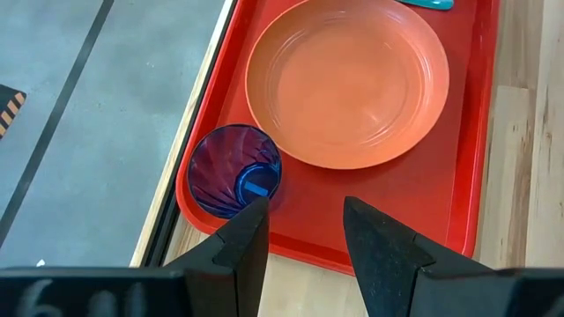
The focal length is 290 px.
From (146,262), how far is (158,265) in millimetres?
14

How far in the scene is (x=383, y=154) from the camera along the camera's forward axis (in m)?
0.330

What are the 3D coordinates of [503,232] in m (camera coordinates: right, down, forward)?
(0.250, 0.081, 0.321)

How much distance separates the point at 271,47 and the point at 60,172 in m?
1.531

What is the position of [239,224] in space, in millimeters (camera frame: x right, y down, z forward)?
(-13, 18, 80)

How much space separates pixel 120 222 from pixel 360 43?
1.325 m

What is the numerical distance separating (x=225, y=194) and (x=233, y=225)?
261 mm

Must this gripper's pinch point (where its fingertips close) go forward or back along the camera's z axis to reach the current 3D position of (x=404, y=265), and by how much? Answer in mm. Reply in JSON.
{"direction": "back", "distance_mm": 45}

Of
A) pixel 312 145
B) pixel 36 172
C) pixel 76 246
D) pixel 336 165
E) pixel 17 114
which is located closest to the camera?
pixel 336 165

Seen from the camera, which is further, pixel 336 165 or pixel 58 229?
pixel 58 229

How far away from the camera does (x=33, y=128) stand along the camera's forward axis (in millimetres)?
1526

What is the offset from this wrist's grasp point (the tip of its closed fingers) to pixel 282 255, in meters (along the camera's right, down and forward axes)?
(-0.012, 0.090, 0.221)

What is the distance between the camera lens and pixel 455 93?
368mm

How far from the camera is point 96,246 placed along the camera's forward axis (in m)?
1.289

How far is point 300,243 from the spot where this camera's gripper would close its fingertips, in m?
0.244

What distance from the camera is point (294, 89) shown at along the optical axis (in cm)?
39.5

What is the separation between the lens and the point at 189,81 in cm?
144.4

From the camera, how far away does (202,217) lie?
353 mm

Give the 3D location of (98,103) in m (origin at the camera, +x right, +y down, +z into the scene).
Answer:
(-0.990, -0.309, 1.505)

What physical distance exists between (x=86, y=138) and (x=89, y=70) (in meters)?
0.413

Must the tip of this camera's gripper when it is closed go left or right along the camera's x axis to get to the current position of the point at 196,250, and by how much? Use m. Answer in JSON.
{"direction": "left", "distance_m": 0.030}

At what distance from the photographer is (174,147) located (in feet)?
1.312

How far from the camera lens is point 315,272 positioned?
13.28 inches

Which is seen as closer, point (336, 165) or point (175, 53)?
point (336, 165)

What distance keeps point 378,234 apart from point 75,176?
5.593 feet

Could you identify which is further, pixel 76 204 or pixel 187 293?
pixel 76 204

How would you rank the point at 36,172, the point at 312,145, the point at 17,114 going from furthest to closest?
the point at 17,114 → the point at 36,172 → the point at 312,145
